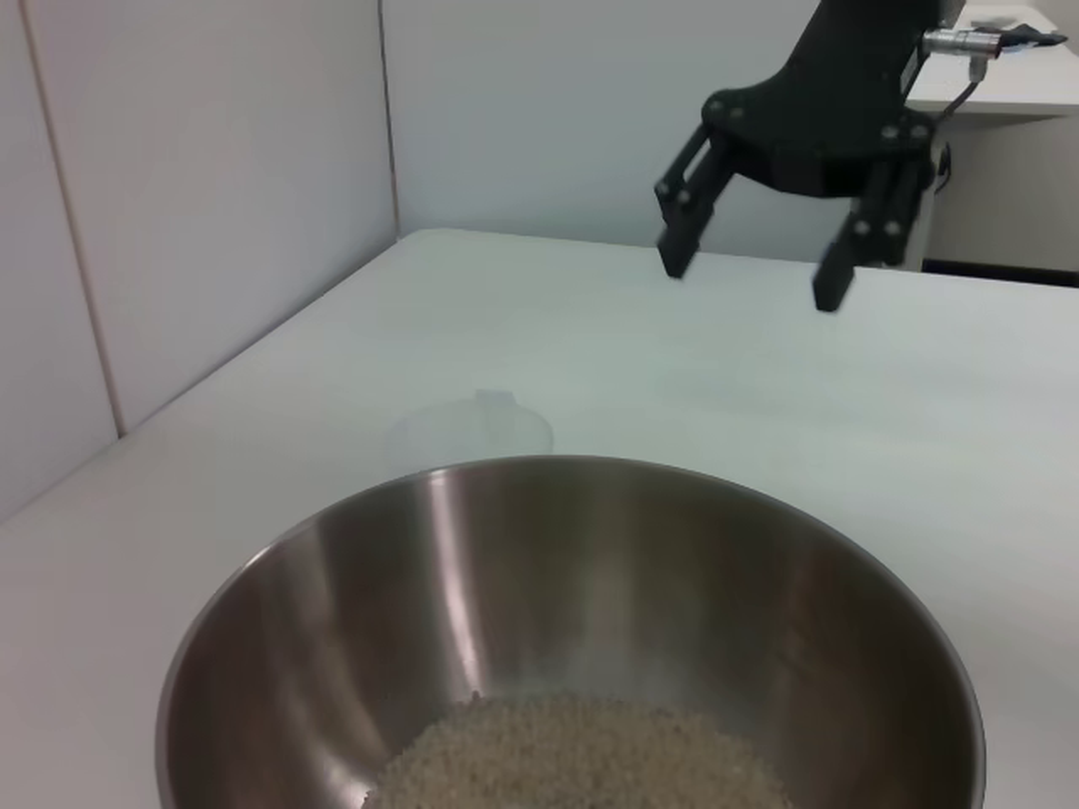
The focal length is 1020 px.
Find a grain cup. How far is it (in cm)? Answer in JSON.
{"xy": [476, 430], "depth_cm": 58.3}
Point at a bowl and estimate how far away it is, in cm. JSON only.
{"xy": [574, 557], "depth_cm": 39.6}
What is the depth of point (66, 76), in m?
0.505
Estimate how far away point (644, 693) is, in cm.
38.5
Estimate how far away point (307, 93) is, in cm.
72.8
